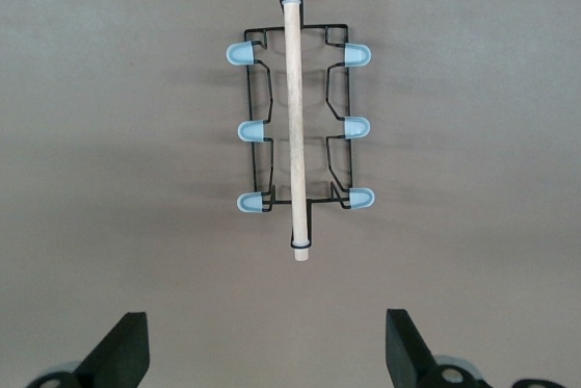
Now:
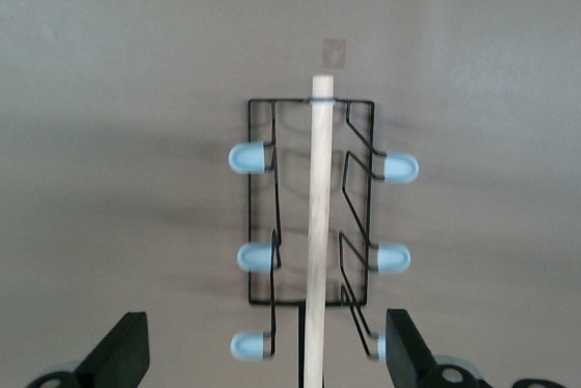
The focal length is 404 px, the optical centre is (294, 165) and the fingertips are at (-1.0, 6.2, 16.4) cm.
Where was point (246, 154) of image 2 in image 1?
[239, 51]
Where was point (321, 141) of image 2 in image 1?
[291, 30]
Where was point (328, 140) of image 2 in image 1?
[298, 31]
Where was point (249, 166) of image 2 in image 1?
[243, 60]
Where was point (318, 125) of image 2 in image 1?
[288, 18]
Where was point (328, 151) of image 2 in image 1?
[298, 39]
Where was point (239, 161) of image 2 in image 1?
[234, 57]
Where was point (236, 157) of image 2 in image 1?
[232, 54]
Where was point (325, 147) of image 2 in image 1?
[295, 34]
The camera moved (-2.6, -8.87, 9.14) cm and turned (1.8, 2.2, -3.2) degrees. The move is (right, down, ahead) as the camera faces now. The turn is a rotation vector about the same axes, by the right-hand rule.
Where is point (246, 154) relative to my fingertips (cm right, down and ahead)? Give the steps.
In image 1: (239, 51)
Lens distortion: small
Without the rotation = (239, 51) rotated by (-1.8, -2.2, 3.2) degrees = (230, 61)
Shift in y = 61 - 154 = -93 px
Pixels from centre = 61 - 165 = -104 px
Depth = (focal length × move down - pixels from centre × move ahead) / shift = (404 × (-8.87) - (-104) × 9.14) / (-93) = (-3583.48 - (-950.56)) / (-93) = -2632.92 / (-93) = 28.3 cm
Right of the camera = (x - centre x) × depth / focal length = (246 - 294) × 28.3 / 404 = -3.4 cm
Down from the camera = (y - centre y) × depth / focal length = (154 - 165) × 28.3 / 404 = -0.8 cm
Offset = (right, down, depth) - fingertips = (-3.4, -0.8, 28.3) - (-1.0, 6.2, 16.4) = (-2.4, -7.0, 11.9) cm
Between the fingers? no
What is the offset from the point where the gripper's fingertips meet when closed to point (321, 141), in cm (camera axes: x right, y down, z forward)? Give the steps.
In image 1: (291, 30)
Lens distortion: small
Without the rotation = (291, 30) rotated by (-1.8, -2.2, 3.2) degrees = (283, 43)
Shift in y = 43 - 141 = -98 px
Pixels from centre = 43 - 165 = -122 px
Depth = (focal length × move down - pixels from centre × move ahead) / shift = (404 × (-8.87) - (-122) × 9.14) / (-98) = (-3583.48 - (-1115.08)) / (-98) = -2468.4 / (-98) = 25.2 cm
Right of the camera = (x - centre x) × depth / focal length = (321 - 294) × 25.2 / 404 = 1.7 cm
Down from the camera = (y - centre y) × depth / focal length = (141 - 165) × 25.2 / 404 = -1.5 cm
Offset = (right, down, depth) - fingertips = (1.7, -1.5, 25.2) - (-1.0, 6.2, 16.4) = (2.7, -7.7, 8.8) cm
Between the fingers? no
